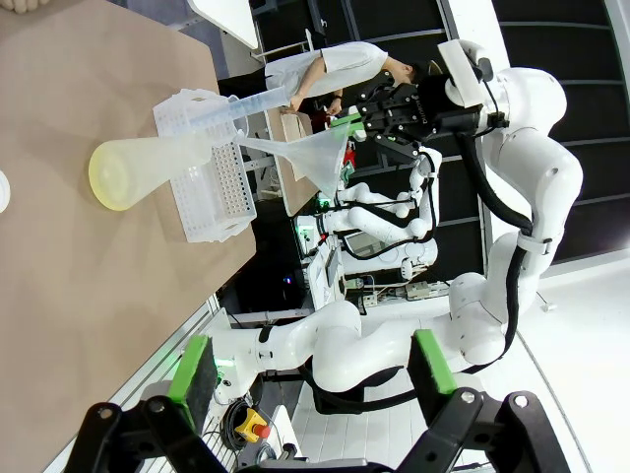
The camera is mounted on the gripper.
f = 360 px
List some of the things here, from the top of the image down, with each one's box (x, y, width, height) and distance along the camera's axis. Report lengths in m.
white plastic basket: [154, 90, 102, 152]; 0.786 m
red emergency stop button: [252, 424, 19, 15]; 0.888 m

